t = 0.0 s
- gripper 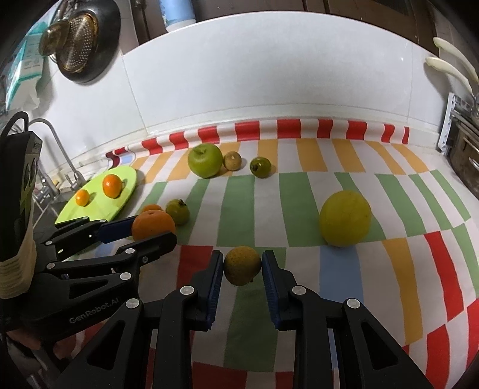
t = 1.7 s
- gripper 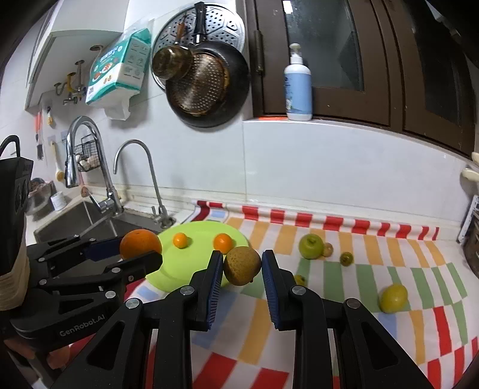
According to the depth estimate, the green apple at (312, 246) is 0.318 metres from the camera.
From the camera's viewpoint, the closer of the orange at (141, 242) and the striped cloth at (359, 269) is the orange.
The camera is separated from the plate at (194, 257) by 0.353 metres.
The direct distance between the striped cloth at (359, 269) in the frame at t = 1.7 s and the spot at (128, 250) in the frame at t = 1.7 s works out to 0.372 metres.
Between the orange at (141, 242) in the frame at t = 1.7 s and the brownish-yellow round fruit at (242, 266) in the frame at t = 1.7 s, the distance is 0.095 metres.
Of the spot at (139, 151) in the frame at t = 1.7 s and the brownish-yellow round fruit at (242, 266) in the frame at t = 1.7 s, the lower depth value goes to the brownish-yellow round fruit at (242, 266) in the frame at t = 1.7 s.
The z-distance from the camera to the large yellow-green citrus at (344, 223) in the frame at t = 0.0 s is 0.130 metres.
